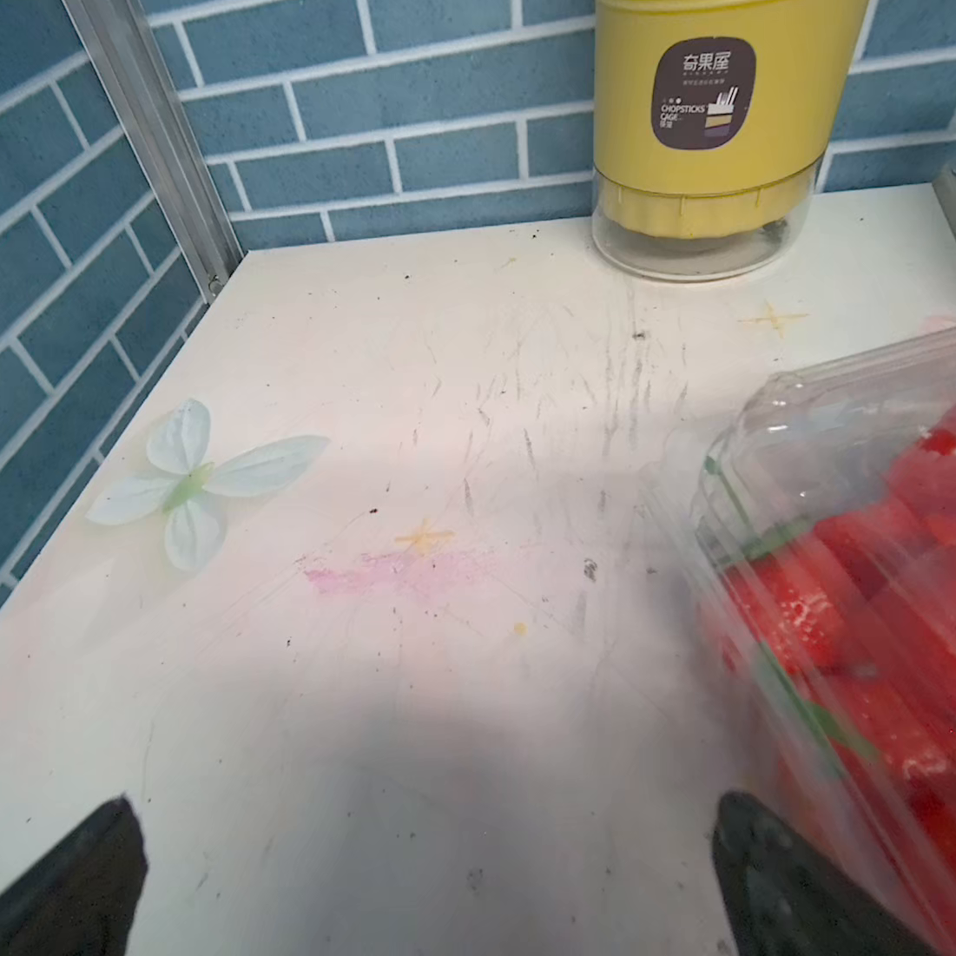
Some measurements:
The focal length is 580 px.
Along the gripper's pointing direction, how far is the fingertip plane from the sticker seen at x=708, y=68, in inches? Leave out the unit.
8.4
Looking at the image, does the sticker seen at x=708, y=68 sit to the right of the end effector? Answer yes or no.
yes
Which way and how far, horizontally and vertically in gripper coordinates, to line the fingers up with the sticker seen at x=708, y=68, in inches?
right: 4.5, then up: 4.6
